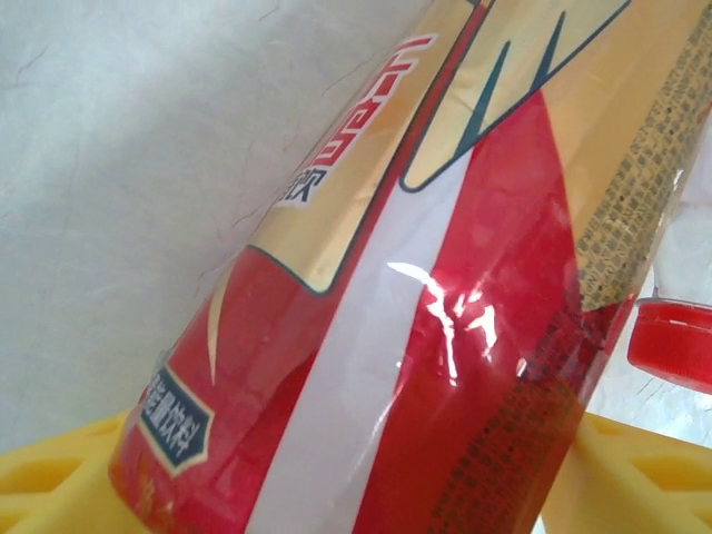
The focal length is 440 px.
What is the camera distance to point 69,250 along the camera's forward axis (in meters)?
0.104

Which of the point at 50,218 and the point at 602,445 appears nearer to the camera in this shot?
the point at 602,445

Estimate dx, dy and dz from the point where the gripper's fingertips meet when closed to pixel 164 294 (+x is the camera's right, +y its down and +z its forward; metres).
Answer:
(-0.047, -0.029, 0.016)

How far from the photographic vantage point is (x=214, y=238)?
0.369 ft

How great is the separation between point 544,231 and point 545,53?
28 millimetres

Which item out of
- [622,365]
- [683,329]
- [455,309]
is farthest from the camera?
[622,365]

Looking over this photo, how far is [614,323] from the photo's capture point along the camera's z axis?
66mm

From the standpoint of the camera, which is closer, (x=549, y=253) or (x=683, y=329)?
(x=549, y=253)

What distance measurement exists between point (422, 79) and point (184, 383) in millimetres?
56

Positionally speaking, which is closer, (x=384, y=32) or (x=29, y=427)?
(x=29, y=427)

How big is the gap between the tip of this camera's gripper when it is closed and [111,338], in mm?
63

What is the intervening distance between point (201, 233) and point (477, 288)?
3.06 inches

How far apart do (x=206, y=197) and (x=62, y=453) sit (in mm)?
64

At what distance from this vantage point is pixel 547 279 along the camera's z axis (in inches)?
2.38

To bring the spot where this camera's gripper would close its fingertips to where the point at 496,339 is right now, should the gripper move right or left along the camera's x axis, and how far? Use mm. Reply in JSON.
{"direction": "right", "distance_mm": 19}

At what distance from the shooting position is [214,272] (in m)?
0.112

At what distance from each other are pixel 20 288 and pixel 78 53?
0.058m

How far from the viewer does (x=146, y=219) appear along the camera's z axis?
0.108 metres

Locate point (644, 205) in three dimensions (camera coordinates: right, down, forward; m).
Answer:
(0.046, -0.010, 0.067)

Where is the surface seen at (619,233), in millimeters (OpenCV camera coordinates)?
(40, -5, 65)

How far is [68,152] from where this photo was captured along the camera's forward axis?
10.4 cm

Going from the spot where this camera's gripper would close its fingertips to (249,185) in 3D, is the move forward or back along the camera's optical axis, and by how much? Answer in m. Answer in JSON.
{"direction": "forward", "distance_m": 0.022}

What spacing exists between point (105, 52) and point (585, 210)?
11.3 cm

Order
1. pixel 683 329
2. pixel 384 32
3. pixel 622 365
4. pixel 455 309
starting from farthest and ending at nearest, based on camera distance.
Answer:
1. pixel 622 365
2. pixel 384 32
3. pixel 683 329
4. pixel 455 309

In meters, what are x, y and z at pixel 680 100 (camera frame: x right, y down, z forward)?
(0.055, -0.028, 0.072)

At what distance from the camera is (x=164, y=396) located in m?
0.060

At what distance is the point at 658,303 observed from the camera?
0.100m
